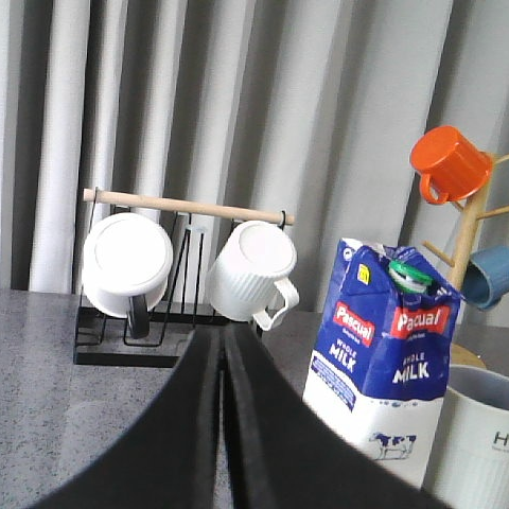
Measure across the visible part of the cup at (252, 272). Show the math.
Actual size ≈ 9.9 cm
Opposite edges: (219, 253), (298, 300)
Apparent size = √((298 - 219)² + (300 - 253)²) = 92 px
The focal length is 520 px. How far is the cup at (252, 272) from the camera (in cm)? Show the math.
Depth = focal length × actual size / apparent size = 520 × 9.9 / 92 = 56.0 cm
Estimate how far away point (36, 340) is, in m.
0.57
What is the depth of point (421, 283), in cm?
34.7
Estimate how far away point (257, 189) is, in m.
0.77
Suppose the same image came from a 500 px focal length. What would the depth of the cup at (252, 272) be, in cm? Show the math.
Depth = focal length × actual size / apparent size = 500 × 9.9 / 92 = 53.8 cm
